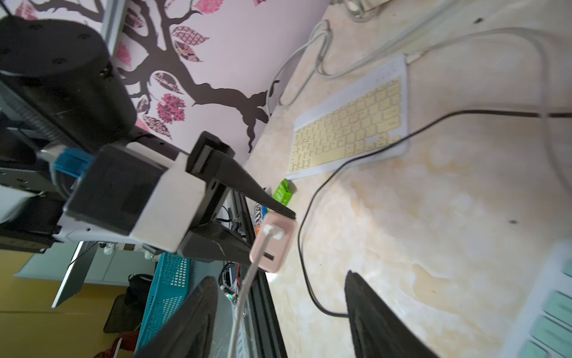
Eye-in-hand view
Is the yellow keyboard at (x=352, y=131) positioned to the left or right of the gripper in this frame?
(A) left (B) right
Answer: (B) right
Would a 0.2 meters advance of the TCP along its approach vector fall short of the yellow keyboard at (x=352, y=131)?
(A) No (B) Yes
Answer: (B) Yes
